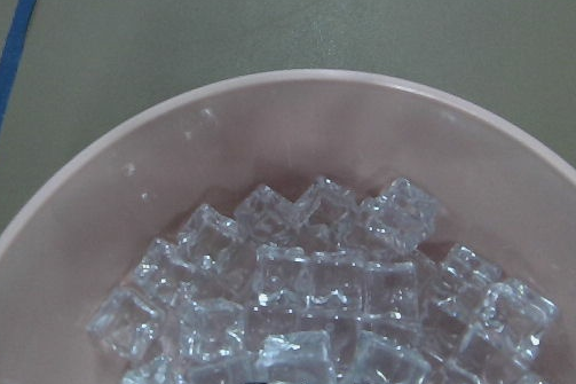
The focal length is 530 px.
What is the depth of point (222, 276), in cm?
20.1
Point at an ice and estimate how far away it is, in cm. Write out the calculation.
Location: (125, 324)
Endpoints: (100, 306), (150, 342)
Size in pixels = sqrt((150 - 100)**2 + (342 - 306)**2) = 62 px
Real size ~ 2.3 cm
Depth = focal length * real size / size in pixels = 530 * 2.3 / 62 = 19.7 cm
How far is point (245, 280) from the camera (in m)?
0.200
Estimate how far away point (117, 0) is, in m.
0.271
